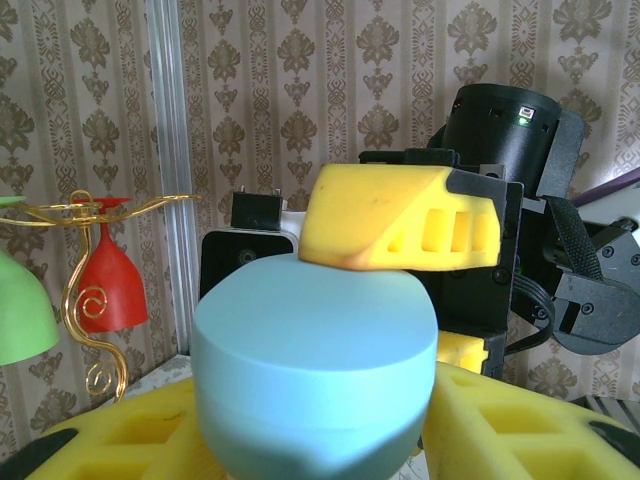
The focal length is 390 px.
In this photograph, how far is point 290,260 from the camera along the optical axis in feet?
0.272

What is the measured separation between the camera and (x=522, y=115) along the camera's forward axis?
196mm

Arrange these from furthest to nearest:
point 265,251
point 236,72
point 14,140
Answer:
1. point 236,72
2. point 14,140
3. point 265,251

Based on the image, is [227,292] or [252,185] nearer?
[227,292]

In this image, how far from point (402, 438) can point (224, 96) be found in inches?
29.65

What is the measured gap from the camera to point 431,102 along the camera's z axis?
2.013 feet

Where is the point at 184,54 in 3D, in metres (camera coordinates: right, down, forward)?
(-0.263, -0.352, 0.731)

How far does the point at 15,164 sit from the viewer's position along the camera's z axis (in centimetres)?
50.5

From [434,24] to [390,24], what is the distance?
68 mm

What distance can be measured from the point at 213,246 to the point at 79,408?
604 millimetres

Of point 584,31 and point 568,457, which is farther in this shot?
point 584,31

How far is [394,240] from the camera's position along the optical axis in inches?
3.24

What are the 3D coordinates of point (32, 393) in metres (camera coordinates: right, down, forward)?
(-0.401, 0.211, 0.532)

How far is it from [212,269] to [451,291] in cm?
9.8

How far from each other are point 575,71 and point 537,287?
51.7 cm

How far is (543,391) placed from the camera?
2.052ft

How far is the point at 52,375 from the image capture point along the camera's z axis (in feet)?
1.834

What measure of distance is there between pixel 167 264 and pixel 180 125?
10.79 inches

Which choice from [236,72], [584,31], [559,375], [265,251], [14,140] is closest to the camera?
[265,251]

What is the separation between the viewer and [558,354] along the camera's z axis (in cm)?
60.8

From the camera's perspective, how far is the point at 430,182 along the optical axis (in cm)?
8.8

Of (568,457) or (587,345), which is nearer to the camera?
(568,457)

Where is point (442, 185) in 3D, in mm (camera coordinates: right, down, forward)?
(28, -13, 91)
